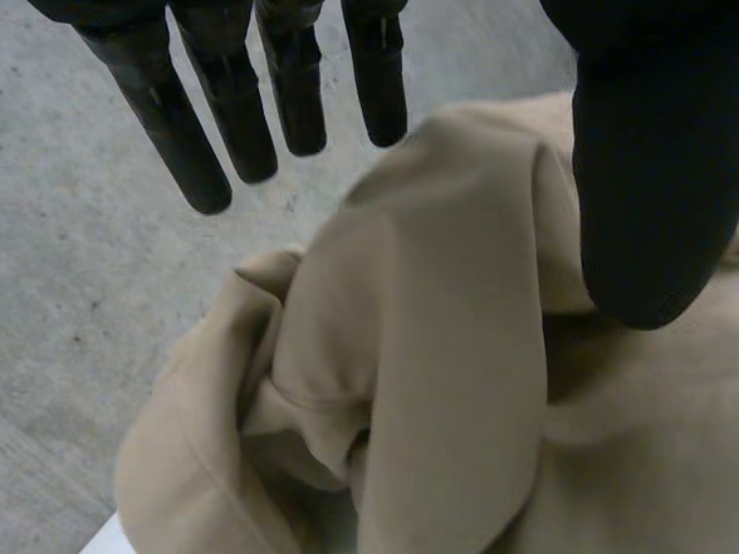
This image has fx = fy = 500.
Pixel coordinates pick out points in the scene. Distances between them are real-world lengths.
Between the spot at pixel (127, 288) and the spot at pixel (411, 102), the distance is 61.7 cm.
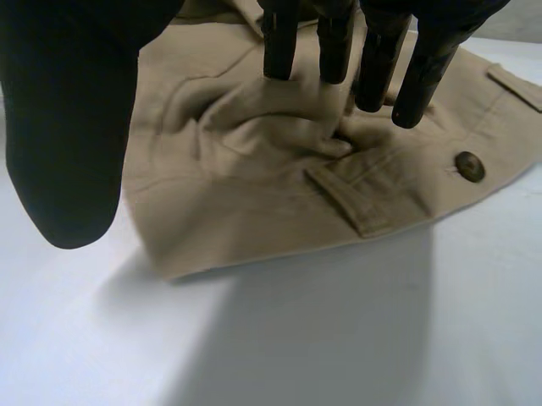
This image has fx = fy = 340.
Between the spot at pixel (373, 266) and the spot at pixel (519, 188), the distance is 21.2 cm.
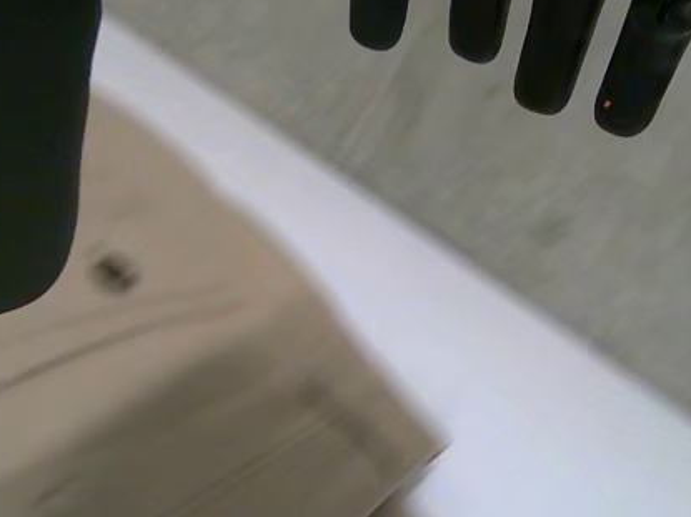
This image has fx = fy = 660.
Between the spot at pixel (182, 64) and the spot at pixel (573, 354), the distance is 50.1 cm.
